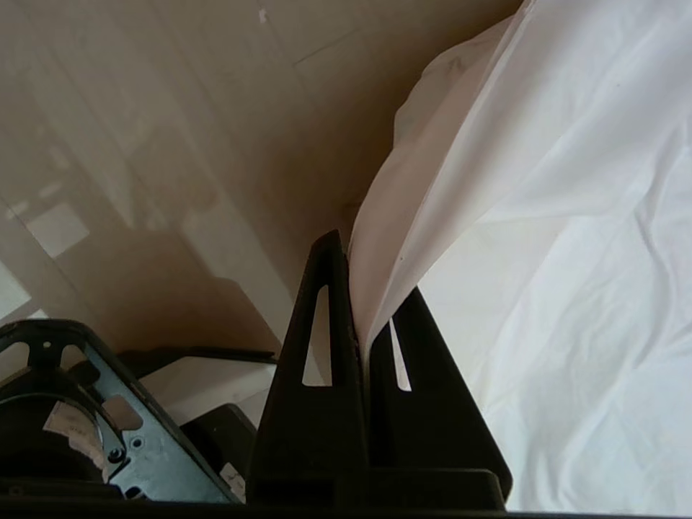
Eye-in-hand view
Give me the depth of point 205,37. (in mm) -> The depth of point 205,37 is 842 mm.
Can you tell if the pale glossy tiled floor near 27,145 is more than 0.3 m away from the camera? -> Yes.
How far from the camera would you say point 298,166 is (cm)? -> In camera coordinates, point 298,166 has a depth of 95.1 cm.
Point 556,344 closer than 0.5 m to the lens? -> No.
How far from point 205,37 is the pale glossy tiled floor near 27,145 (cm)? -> Between the pale glossy tiled floor near 27,145 and point 205,37, the distance is 36.3 cm.
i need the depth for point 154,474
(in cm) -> Seen from the camera, point 154,474 lies at a depth of 35.0 cm.
